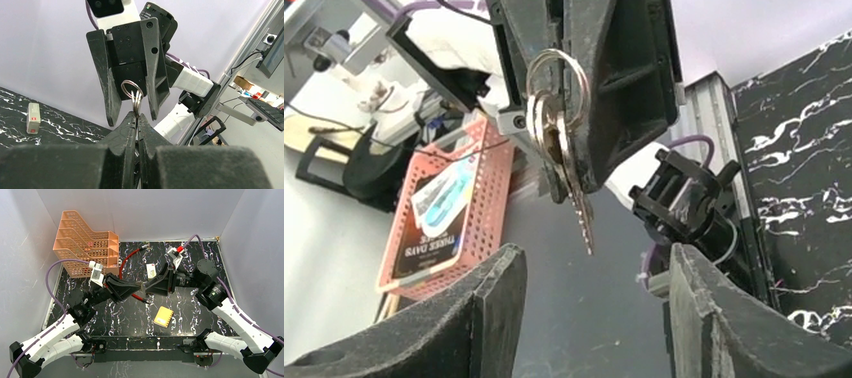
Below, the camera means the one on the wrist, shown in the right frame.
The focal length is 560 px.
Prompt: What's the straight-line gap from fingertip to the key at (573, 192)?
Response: 0.7 inches

